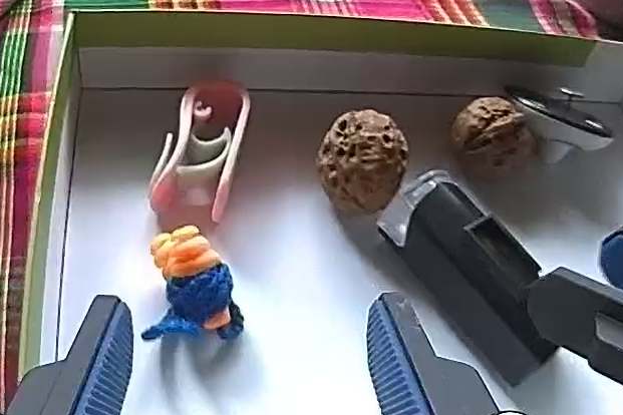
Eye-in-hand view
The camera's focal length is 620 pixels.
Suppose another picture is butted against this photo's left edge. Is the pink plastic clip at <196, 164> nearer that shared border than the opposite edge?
Yes
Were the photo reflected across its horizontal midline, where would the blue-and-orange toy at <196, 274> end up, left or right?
Left
